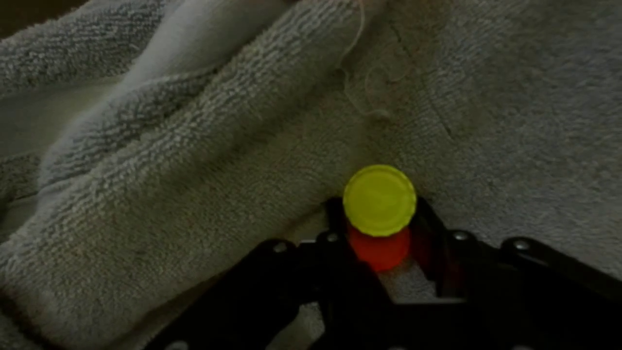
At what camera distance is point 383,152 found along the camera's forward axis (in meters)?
0.145

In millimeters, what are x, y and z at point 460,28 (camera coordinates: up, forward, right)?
(51, 122, 50)

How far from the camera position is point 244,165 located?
0.134 meters

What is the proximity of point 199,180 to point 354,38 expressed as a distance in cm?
7.4

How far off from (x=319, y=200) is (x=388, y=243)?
0.033 metres

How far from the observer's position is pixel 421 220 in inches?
5.75

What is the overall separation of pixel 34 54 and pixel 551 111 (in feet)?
0.667

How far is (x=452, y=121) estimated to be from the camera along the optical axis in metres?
0.137

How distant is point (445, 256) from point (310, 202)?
5.7cm

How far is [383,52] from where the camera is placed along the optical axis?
129mm

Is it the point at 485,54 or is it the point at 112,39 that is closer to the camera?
the point at 485,54

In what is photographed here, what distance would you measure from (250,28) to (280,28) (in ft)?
0.038

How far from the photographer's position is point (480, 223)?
0.148m

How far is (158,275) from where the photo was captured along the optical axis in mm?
141

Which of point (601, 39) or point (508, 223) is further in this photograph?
point (508, 223)

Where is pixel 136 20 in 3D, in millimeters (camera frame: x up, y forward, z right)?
(64, 144, -72)

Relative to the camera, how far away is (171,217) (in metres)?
0.135

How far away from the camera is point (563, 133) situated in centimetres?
13.4

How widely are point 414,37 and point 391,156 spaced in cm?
4.5

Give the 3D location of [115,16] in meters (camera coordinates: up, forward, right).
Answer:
(0.066, 0.145, -0.081)
